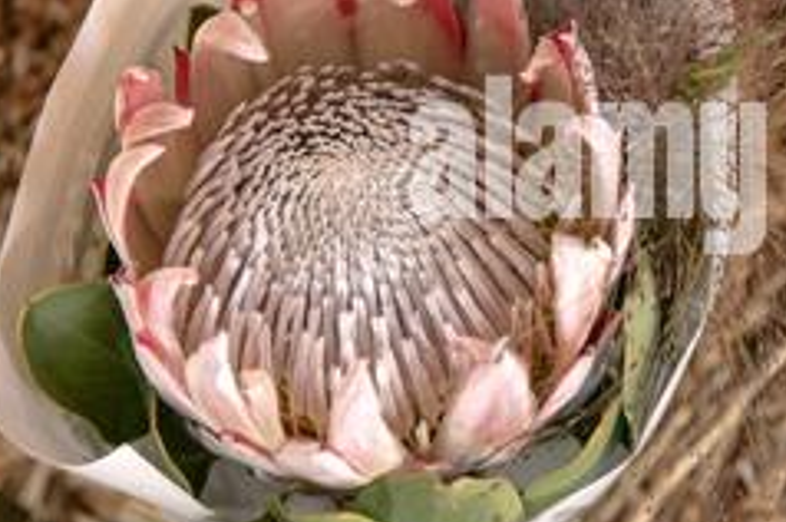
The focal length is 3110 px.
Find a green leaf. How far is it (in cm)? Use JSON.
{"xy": [639, 341], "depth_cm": 77.1}
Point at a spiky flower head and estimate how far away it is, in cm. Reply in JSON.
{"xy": [355, 223], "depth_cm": 74.9}
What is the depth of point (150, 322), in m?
0.733
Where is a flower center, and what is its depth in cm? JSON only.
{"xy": [355, 236], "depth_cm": 74.9}
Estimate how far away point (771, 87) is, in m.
0.830
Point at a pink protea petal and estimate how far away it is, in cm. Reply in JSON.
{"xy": [160, 163], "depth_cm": 77.0}
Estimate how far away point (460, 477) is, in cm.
76.8
